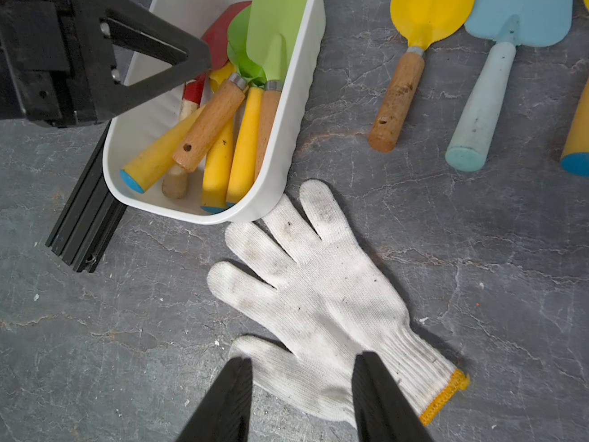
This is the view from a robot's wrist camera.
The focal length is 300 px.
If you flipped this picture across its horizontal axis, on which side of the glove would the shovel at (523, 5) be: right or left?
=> right
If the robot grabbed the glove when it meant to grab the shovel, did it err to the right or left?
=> left
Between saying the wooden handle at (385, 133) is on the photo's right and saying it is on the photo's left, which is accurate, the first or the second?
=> the first
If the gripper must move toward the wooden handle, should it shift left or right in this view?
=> right
